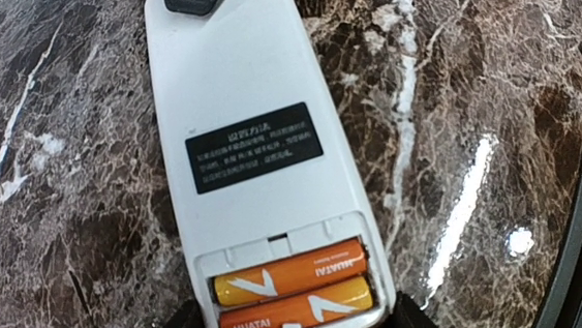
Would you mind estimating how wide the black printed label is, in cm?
Approximately 1.6 cm.
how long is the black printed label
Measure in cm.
I'd say 3.6 cm.
